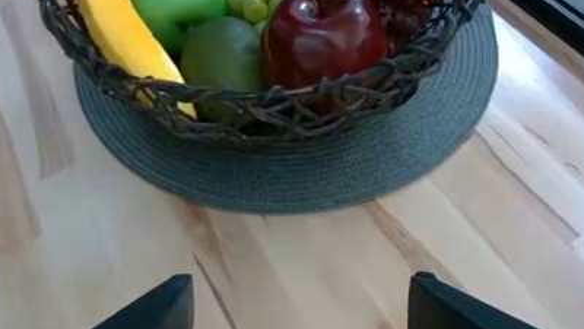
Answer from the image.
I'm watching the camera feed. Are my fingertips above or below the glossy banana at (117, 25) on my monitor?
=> Below
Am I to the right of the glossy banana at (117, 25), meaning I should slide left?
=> Yes
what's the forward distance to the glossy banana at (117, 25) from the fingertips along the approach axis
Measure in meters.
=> 0.246
